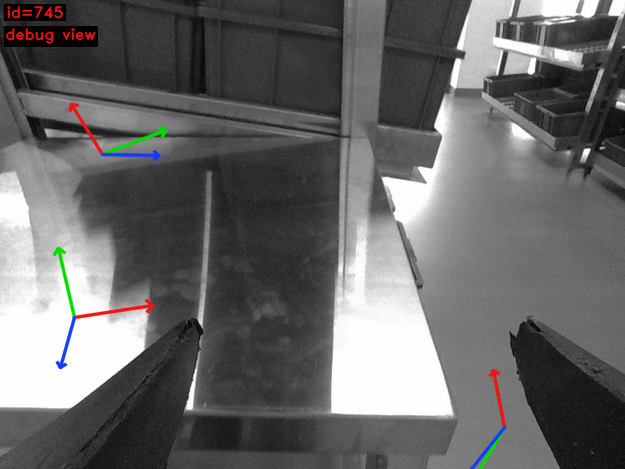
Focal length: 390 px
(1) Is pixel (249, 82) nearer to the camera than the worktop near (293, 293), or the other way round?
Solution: worktop near (293, 293)
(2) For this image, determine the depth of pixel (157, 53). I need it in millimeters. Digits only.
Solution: 762
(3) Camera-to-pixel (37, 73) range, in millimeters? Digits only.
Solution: 712
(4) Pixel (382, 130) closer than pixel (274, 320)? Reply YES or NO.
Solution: NO
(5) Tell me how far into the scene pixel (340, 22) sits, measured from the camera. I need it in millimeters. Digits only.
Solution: 678
